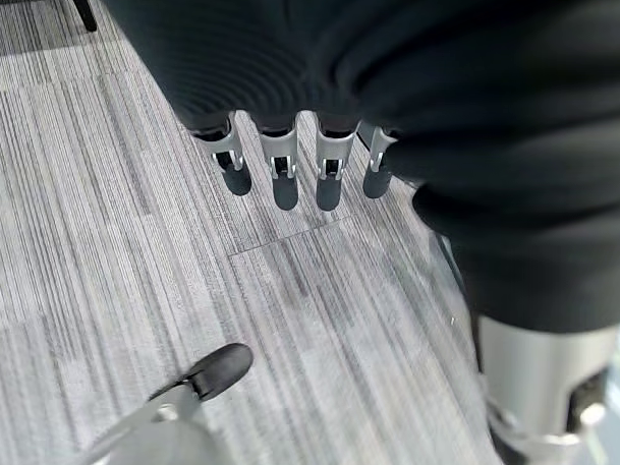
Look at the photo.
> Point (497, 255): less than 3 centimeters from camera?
No
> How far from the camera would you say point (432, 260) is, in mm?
Around 700 millimeters
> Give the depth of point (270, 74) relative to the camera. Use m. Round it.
Around 0.08 meters
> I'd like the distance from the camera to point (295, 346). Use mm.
Around 579 millimeters
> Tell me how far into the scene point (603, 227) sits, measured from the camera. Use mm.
Around 61 millimeters
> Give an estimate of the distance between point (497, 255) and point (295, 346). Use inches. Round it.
Around 22 inches
